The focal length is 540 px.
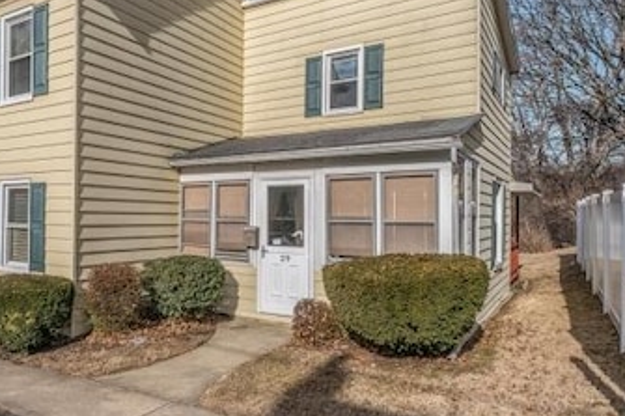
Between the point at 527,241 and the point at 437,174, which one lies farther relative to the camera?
the point at 527,241

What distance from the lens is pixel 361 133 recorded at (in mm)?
9580

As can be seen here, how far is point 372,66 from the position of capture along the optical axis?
417 inches

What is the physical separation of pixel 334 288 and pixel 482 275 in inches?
74.4

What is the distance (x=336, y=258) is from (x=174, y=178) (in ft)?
11.9

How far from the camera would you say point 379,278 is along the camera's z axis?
23.2 ft

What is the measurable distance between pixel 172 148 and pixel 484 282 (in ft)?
20.0

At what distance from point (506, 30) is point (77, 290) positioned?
423 inches

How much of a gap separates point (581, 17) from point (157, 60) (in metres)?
21.9

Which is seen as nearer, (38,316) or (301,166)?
(38,316)

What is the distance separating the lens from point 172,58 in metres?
10.3

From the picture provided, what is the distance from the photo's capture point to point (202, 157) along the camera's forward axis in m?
10.0

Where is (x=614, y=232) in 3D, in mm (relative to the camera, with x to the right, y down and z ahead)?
(4447, 379, 8922)

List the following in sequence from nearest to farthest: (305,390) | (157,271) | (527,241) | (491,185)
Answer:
(305,390) < (157,271) < (491,185) < (527,241)

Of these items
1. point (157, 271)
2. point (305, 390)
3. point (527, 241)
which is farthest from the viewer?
point (527, 241)

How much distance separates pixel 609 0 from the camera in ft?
80.8

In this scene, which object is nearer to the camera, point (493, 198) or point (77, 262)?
point (77, 262)

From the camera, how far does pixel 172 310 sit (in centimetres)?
891

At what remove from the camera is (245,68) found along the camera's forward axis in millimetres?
12477

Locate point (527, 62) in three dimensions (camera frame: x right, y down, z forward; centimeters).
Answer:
(968, -674, 2707)

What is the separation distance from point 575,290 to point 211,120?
8.82 m

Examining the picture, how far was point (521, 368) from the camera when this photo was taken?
23.1 feet

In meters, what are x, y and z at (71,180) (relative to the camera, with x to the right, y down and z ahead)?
(-3.82, -0.44, 8.02)
